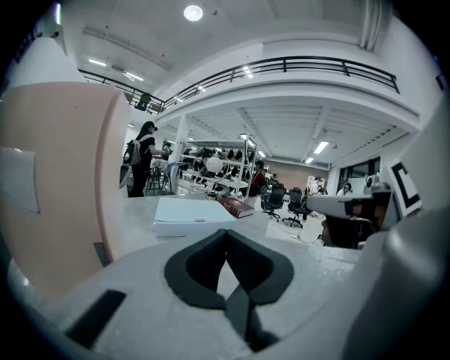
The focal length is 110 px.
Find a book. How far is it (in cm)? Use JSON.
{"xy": [238, 206], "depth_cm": 67.2}
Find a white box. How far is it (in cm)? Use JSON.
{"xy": [193, 214], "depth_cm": 41.8}
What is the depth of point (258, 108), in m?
2.291
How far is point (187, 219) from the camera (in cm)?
36.7
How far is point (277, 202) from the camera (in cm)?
332.4
